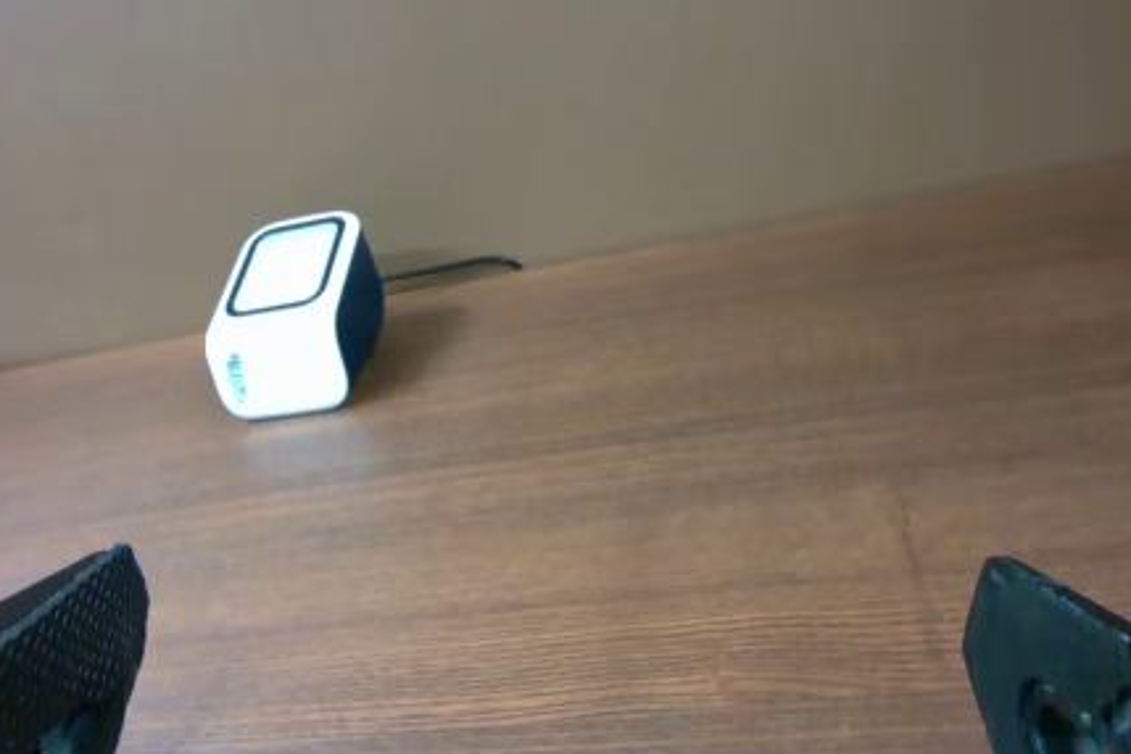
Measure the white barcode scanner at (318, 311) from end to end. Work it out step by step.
Physical size ≈ 11.5 cm
Endpoints: (210, 330), (384, 301)
Apparent size = √((384 − 210)² + (330 − 301)²) = 176 px
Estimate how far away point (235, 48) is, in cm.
58.9
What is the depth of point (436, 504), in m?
0.416
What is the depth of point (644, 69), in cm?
57.3
